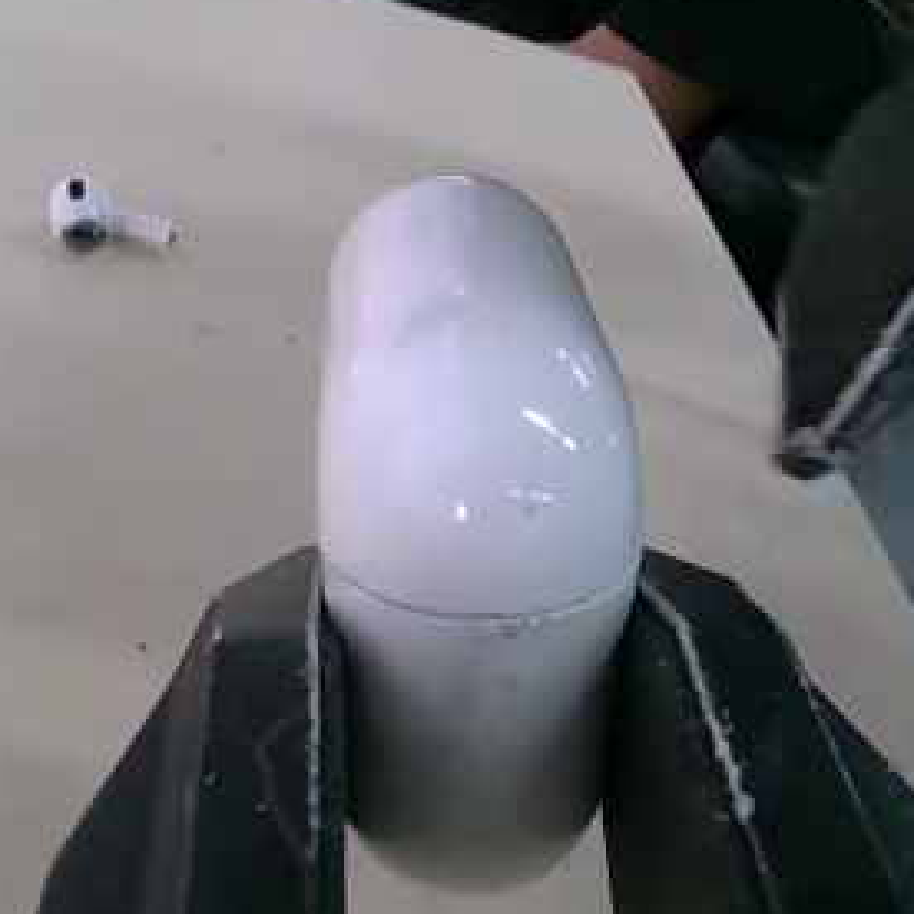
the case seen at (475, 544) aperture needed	2.0 centimeters
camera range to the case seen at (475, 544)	7.4 centimeters
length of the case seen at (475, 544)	5.1 centimeters
